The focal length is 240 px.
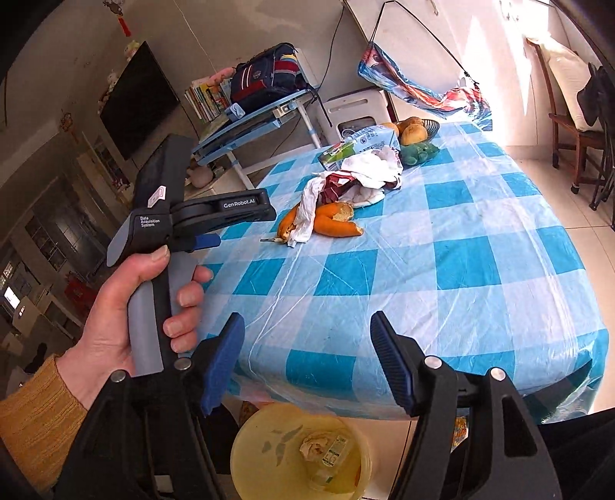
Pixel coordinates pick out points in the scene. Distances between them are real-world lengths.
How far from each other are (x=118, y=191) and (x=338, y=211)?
3.227 m

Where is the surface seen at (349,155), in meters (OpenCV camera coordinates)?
(0.062, -0.151, 0.325)

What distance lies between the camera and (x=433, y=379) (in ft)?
0.210

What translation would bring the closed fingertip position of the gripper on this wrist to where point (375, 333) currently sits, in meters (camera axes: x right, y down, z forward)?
(0.032, 0.001, -0.020)

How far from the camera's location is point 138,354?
128mm

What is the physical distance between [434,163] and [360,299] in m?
0.252

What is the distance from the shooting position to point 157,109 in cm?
137.3

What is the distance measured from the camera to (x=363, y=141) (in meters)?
0.317

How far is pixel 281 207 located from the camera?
389mm

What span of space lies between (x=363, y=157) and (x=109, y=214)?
4.610 metres

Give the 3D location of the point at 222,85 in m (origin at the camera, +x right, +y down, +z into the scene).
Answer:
(-0.525, -1.061, 1.102)

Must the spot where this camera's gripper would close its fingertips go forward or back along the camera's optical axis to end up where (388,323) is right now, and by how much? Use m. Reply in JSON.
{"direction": "back", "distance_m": 0.027}

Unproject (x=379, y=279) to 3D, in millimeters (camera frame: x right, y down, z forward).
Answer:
(63, 19, 199)

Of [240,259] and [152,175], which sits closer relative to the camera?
[152,175]

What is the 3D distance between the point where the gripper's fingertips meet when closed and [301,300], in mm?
92

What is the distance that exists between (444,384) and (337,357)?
4.28 inches

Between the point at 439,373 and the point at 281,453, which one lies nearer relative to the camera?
the point at 439,373

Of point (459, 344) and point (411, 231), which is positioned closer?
point (459, 344)

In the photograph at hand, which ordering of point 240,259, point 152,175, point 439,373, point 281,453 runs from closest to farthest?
point 439,373 → point 152,175 → point 240,259 → point 281,453

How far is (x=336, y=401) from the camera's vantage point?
0.179m

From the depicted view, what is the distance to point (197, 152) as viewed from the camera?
45.68 inches

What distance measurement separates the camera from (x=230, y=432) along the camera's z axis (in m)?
0.382

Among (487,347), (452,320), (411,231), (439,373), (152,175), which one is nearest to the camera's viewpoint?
(439,373)

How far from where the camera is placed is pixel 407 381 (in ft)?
0.223

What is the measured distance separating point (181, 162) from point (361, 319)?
7.79 inches

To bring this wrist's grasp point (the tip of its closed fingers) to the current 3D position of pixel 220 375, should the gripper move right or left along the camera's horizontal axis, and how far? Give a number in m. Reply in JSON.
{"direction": "left", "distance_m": 0.035}

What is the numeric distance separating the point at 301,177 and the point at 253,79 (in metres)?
0.744
